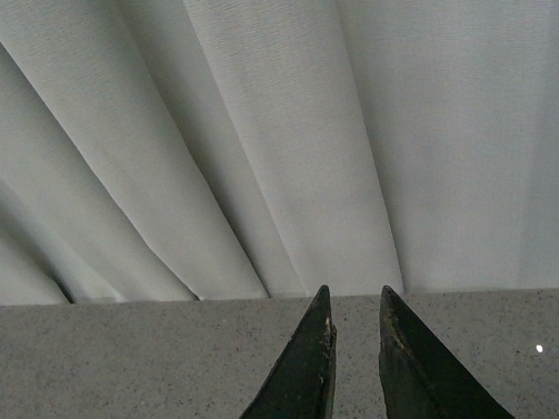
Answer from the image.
<question>From the camera, how far is the spot at pixel x=398, y=287, in mm? No need to be exact. Digits only.</question>
<answer>427</answer>
<question>How far back from the lens is the spot at pixel x=103, y=89, in mm? No need to be exact. Digits only.</question>
<answer>304</answer>
<question>Estimate the camera's range to the spot at pixel x=535, y=276. Give it in mm. No need to be exact. Digits only.</question>
<answer>372</answer>
<question>Who's closer to the camera, the spot at pixel x=108, y=236 or the spot at pixel x=425, y=12?</question>
<answer>spot at pixel x=425, y=12</answer>
<question>How much is the distance from the spot at pixel x=425, y=12 to the spot at pixel x=541, y=81, in mm? No need to be exact. Digits only.</question>
<answer>78</answer>
<question>Work out whether the spot at pixel x=541, y=81 or the spot at pixel x=67, y=249 is the more distant one.</question>
<answer>spot at pixel x=67, y=249</answer>
